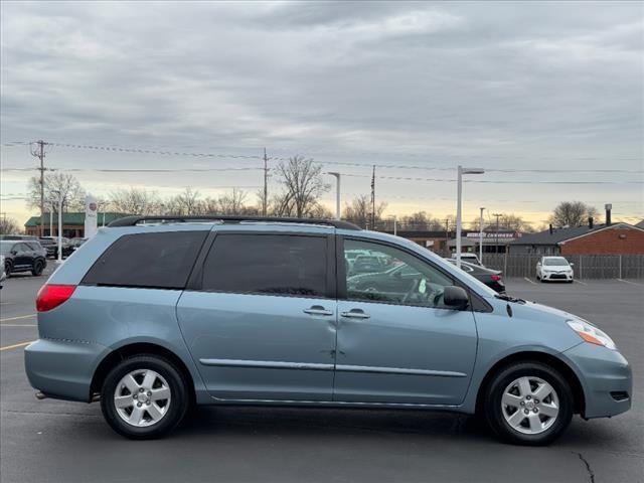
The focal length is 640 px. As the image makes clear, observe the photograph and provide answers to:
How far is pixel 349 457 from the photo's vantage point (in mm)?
4832

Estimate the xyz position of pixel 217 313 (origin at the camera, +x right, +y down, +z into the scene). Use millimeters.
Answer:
(-841, 581, 5141)

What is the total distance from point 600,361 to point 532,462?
999mm

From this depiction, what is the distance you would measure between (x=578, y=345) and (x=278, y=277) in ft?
8.13

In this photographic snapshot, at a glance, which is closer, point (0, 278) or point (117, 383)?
point (117, 383)

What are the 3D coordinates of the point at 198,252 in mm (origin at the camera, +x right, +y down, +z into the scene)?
(-1048, 90, 5418)

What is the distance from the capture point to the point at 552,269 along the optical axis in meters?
38.7

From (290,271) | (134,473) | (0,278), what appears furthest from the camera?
(0,278)

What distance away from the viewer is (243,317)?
202 inches

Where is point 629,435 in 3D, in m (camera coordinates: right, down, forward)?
(2.64, 1.66, 5.47)

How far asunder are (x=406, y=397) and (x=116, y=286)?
8.40 feet

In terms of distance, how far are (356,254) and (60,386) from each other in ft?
8.82

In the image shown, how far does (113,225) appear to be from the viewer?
18.5 feet

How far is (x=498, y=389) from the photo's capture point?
507cm

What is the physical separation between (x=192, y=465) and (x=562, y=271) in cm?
3723

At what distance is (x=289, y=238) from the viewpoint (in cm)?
543

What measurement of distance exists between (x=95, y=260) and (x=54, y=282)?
37cm

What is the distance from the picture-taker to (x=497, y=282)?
17.3 metres

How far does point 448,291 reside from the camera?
5066 mm

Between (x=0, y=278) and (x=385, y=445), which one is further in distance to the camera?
(x=0, y=278)

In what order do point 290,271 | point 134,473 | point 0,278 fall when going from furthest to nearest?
point 0,278, point 290,271, point 134,473

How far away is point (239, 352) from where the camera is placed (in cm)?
513
